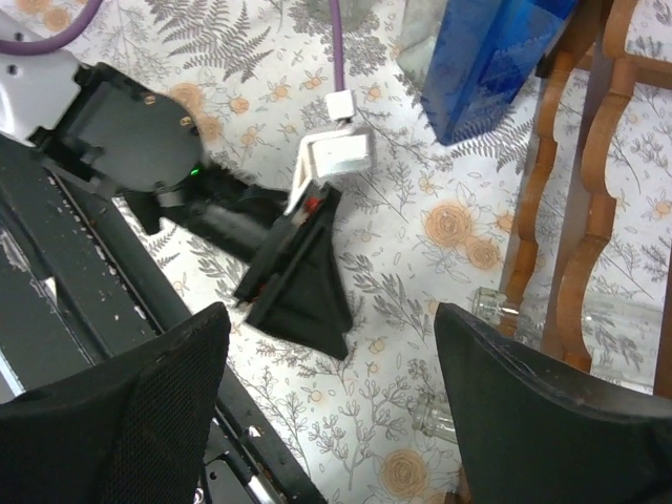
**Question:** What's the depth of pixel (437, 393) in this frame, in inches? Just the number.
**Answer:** 14.8

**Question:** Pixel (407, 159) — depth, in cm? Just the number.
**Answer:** 43.9

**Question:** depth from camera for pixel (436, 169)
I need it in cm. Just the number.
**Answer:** 43.6

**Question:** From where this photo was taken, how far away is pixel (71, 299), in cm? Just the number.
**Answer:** 41.3

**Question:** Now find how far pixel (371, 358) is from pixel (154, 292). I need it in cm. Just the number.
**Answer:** 20.7

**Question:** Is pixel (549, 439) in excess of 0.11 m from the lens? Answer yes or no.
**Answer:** No.

